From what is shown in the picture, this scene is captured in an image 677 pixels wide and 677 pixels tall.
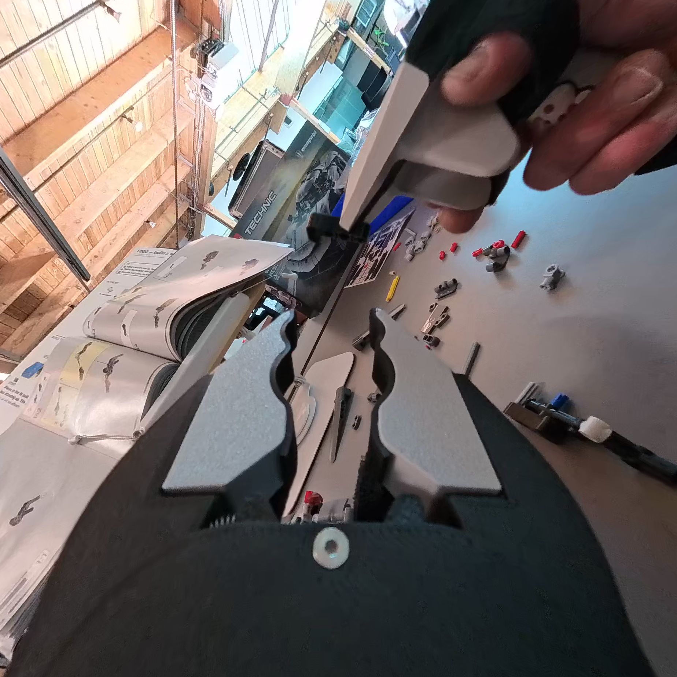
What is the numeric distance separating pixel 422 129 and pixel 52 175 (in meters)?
5.018

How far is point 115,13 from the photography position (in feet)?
9.262

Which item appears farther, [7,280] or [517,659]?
[7,280]

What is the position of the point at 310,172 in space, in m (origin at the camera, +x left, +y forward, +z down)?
(0.069, 0.710, -0.395)

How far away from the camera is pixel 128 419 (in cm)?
30.1

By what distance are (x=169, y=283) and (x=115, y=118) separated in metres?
5.069

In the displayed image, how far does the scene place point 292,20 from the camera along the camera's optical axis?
5.056 meters

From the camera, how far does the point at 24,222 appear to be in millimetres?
3402

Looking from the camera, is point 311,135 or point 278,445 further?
point 311,135

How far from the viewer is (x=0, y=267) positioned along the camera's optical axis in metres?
3.460

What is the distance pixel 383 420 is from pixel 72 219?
215.60 inches

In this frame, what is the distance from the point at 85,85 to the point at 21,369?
4462 millimetres

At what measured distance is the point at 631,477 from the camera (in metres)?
0.120

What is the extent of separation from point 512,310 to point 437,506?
197mm

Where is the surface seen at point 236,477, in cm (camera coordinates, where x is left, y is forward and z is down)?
(2.2, 6.2, 3.0)

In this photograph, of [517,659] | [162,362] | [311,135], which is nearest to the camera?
[517,659]

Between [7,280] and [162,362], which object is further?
[7,280]

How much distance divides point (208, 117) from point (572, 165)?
6212mm

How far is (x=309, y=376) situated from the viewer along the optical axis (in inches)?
20.18

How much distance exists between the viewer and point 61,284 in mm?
4658

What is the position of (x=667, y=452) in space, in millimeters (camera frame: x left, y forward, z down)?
(-126, 115, 44)

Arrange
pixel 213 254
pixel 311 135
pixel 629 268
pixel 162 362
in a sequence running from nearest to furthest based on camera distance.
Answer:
1. pixel 629 268
2. pixel 162 362
3. pixel 213 254
4. pixel 311 135

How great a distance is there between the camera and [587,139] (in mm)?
133
